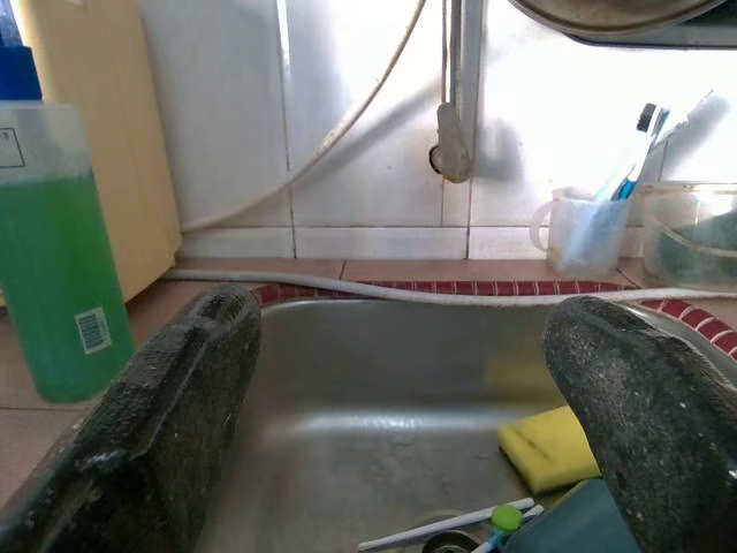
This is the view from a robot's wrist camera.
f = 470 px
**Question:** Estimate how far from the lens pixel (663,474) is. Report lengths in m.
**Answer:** 0.07m

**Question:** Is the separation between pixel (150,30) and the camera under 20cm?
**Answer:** no

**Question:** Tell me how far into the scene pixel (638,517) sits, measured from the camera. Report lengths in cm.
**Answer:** 7cm

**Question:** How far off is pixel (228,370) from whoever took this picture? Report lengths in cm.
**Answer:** 8cm

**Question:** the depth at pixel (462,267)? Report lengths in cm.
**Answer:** 48cm

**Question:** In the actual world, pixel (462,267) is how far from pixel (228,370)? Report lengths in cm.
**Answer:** 41cm

